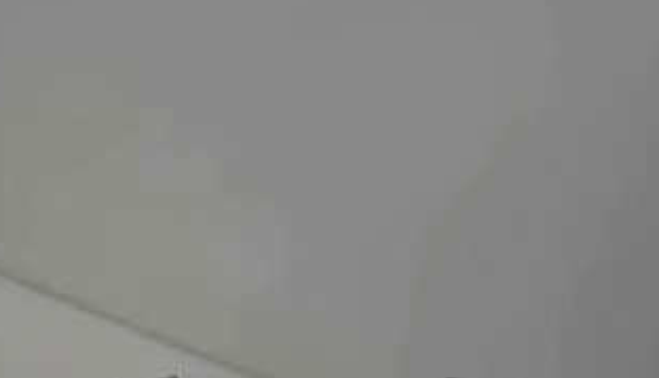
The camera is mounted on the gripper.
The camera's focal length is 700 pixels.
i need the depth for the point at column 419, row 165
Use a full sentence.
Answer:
Relative to the camera, the point at column 419, row 165 sits at a depth of 51.3 centimeters.
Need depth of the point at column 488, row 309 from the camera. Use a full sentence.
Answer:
The estimated depth of the point at column 488, row 309 from the camera is 51.2 centimeters.
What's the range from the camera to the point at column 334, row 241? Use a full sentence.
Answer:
By my estimate, the point at column 334, row 241 is 53.1 centimeters from the camera.
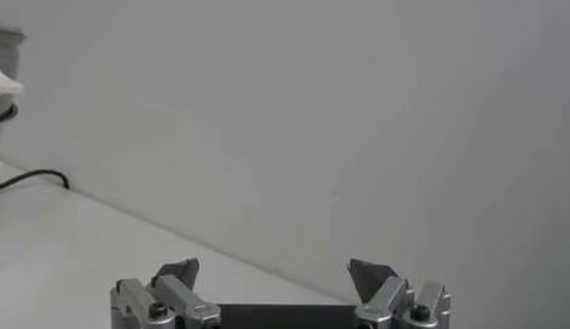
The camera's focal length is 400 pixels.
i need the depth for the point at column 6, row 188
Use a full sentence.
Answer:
Relative to the camera, the point at column 6, row 188 sits at a depth of 53.7 centimeters.
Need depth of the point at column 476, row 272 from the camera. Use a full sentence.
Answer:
The estimated depth of the point at column 476, row 272 from the camera is 50.2 centimeters.
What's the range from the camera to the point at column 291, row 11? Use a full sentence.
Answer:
By my estimate, the point at column 291, row 11 is 51.1 centimeters from the camera.
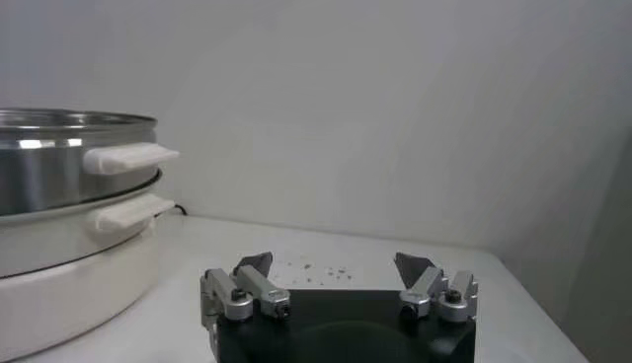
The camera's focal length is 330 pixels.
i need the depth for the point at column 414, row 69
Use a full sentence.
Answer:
Relative to the camera, the point at column 414, row 69 sits at a depth of 57.2 centimeters.
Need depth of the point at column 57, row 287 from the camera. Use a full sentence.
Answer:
The estimated depth of the point at column 57, row 287 from the camera is 30.9 centimeters.
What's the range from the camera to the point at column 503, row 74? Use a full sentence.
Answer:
By my estimate, the point at column 503, row 74 is 55.1 centimeters from the camera.
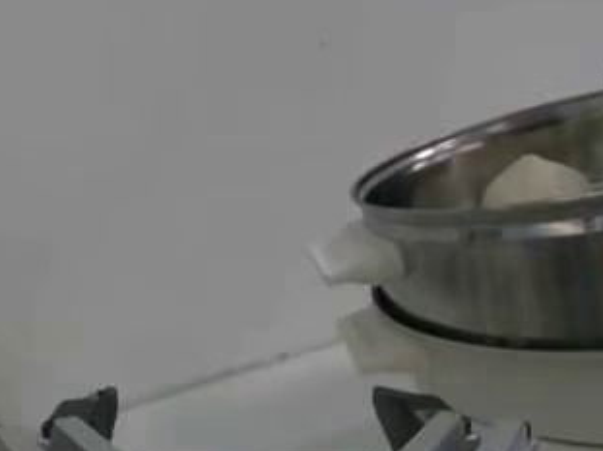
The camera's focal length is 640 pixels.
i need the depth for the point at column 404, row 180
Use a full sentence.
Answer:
Relative to the camera, the point at column 404, row 180 sits at a depth of 48.6 centimeters.
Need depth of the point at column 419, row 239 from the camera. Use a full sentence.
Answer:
The estimated depth of the point at column 419, row 239 from the camera is 34.1 centimeters.
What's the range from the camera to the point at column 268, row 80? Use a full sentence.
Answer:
By my estimate, the point at column 268, row 80 is 68.0 centimeters from the camera.
